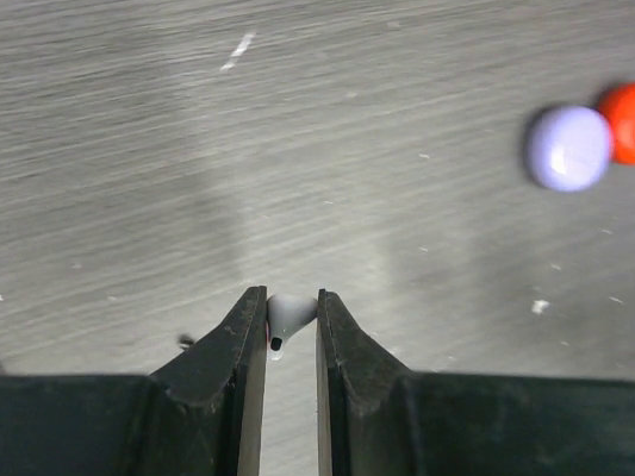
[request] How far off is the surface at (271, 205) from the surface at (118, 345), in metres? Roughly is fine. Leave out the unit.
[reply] 0.10
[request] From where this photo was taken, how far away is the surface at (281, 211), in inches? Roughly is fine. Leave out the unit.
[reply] 9
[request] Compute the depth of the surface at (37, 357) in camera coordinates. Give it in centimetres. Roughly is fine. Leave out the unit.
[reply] 21
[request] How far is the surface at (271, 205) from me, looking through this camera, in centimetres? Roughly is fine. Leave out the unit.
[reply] 24
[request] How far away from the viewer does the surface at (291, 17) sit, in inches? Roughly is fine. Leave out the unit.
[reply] 9
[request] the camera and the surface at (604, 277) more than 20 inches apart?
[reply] Nope.
